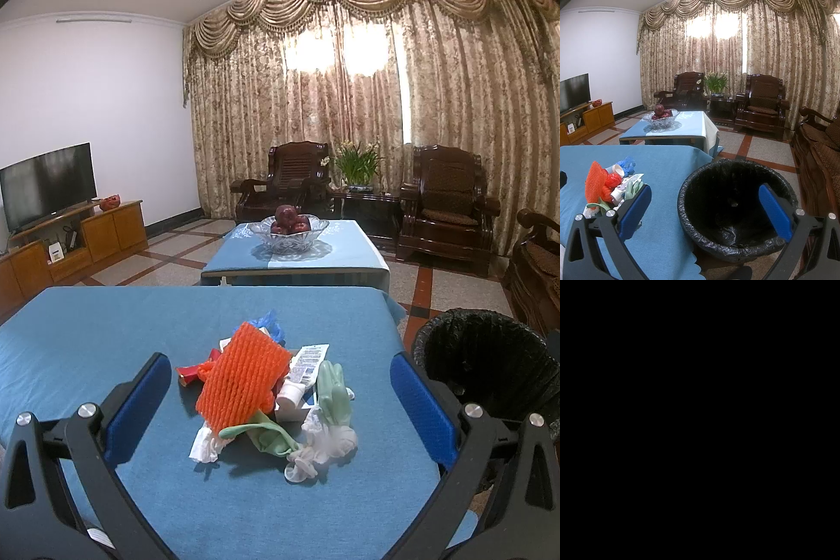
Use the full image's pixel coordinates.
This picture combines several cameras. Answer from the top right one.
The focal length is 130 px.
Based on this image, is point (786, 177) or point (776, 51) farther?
point (776, 51)

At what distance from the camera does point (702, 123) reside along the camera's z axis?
91.8 cm

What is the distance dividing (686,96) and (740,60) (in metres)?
1.317

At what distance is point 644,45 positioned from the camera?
294.1 centimetres

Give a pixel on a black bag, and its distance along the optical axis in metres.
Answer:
(735,207), 0.467 metres

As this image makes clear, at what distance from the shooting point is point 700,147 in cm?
76.8

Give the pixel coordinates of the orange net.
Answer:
[594, 183]

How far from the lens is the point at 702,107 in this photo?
2.570 metres

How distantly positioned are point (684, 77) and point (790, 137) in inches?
96.66

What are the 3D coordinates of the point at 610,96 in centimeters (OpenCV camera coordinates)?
(-231.3, -115.6, 270.9)

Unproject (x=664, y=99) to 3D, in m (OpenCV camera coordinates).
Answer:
(-0.733, -0.845, 2.594)

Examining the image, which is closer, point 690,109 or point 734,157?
point 734,157

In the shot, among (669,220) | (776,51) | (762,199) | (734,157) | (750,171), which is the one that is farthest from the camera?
(776,51)

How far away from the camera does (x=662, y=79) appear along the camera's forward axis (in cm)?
317.7

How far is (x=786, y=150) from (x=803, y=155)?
1.666 feet

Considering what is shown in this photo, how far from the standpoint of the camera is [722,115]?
7.761 ft

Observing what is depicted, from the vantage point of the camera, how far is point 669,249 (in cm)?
20.6

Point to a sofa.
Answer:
(839, 146)

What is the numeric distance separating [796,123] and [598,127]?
4147mm

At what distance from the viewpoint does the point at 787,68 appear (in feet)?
6.011
